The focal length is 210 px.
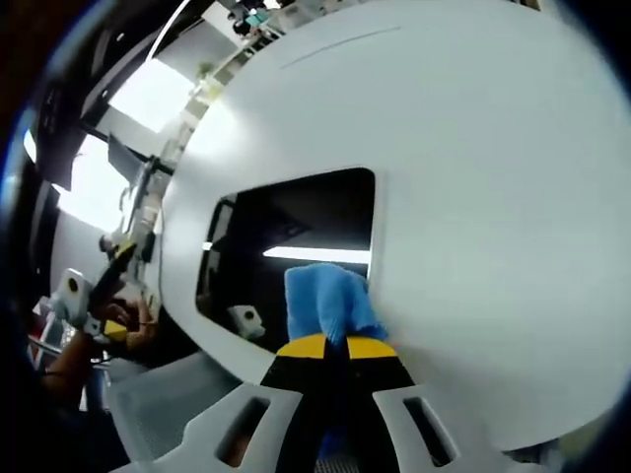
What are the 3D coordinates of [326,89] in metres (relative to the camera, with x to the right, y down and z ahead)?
(0.000, -0.210, 0.230)

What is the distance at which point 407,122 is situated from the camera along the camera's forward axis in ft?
0.500

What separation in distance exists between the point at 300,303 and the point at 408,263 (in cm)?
7.1

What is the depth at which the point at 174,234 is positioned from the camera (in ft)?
1.200

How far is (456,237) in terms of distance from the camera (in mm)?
112

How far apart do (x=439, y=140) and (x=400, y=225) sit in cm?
8.0

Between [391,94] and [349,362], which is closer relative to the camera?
[349,362]

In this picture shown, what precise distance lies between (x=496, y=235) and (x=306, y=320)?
5.10 inches

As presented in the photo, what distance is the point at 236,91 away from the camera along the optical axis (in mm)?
505

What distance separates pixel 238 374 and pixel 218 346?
0.149 ft

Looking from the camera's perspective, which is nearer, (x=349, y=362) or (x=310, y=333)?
(x=349, y=362)

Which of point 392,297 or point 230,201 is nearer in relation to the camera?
point 392,297

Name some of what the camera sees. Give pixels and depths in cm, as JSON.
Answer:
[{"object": "blue cloth", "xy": [330, 296], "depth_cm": 11.0}]

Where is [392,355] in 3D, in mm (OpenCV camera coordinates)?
(30, 52, 81)

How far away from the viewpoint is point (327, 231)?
0.512ft

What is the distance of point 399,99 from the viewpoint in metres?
0.164

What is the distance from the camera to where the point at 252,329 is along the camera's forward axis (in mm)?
166

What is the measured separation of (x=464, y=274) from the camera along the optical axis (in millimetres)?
104
